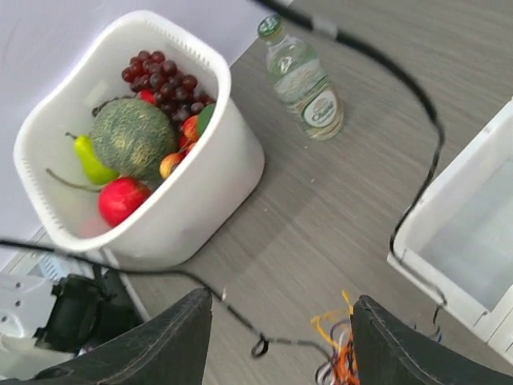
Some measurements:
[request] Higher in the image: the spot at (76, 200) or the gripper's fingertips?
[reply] The spot at (76, 200) is higher in the image.
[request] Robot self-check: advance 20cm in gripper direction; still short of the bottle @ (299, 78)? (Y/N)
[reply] Y.
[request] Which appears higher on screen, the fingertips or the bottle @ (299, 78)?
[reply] In the 2D image, the bottle @ (299, 78) appears higher than the fingertips.
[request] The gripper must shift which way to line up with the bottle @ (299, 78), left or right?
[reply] It's right for the bottle @ (299, 78).
